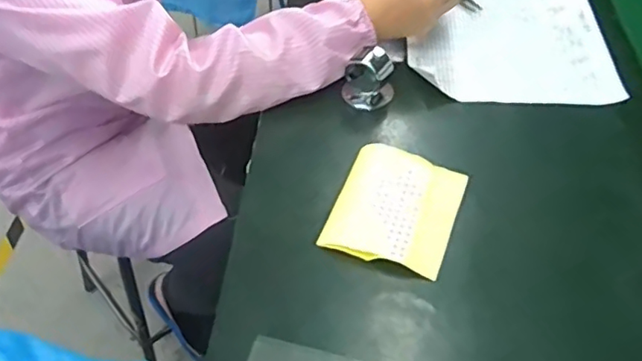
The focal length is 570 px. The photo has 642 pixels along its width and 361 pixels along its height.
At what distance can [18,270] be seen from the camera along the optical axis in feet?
4.501

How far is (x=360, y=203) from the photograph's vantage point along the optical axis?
518 mm

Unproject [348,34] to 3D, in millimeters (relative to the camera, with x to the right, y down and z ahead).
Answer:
(27, -152, 610)

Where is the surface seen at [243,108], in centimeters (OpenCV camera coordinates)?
(-8.4, -7.6, 60.3)

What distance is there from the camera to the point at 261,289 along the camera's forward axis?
0.460m

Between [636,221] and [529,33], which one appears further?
[529,33]

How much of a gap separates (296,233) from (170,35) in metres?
0.255

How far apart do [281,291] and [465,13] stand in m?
0.457

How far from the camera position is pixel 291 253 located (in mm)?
490

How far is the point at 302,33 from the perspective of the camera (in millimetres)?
602

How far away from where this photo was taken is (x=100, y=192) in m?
0.756

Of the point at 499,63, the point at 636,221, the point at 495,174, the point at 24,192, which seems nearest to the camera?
the point at 636,221

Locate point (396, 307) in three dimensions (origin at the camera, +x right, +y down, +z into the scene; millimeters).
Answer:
(57, 99, 459)

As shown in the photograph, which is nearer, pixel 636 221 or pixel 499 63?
pixel 636 221

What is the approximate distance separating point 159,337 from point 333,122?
2.220 feet

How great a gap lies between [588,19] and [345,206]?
1.368 ft

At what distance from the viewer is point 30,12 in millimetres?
513

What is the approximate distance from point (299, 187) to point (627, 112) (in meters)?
0.329

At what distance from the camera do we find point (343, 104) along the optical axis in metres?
0.633

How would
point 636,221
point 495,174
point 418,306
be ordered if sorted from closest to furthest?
point 418,306
point 636,221
point 495,174

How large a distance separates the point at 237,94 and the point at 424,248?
0.247 metres

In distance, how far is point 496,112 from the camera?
61.7 centimetres

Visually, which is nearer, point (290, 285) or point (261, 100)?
point (290, 285)
